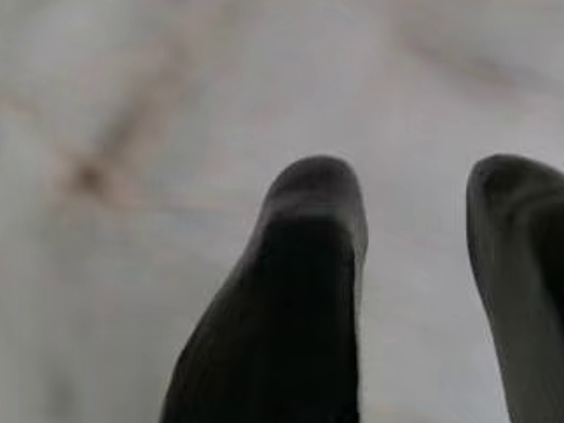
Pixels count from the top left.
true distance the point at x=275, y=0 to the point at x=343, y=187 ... 71.0 cm
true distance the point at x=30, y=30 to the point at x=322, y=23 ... 34.4 cm
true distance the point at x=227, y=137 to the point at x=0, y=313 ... 31.2 cm
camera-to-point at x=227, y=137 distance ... 74.7 cm
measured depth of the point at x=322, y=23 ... 74.2 cm
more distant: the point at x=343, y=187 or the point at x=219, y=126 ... the point at x=219, y=126
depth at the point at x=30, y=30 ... 81.4 cm
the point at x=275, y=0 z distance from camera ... 75.4 cm
